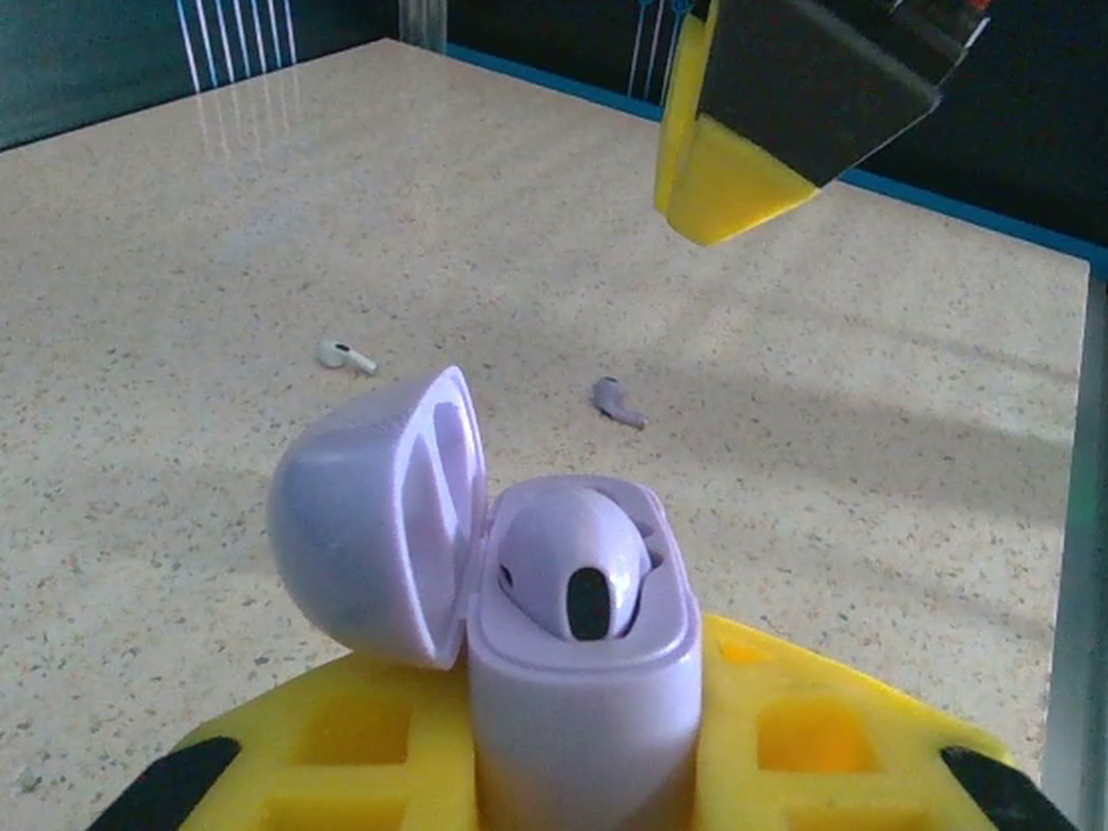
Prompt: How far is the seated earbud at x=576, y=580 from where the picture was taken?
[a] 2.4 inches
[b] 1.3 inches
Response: a

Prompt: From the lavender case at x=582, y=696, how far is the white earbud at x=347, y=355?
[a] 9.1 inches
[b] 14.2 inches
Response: b

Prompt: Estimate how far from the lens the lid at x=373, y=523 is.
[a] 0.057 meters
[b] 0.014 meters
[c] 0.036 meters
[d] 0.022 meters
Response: a

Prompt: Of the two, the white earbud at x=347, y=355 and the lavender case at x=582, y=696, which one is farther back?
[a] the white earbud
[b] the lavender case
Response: a

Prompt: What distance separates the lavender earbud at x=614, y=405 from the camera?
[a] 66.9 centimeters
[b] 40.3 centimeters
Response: b

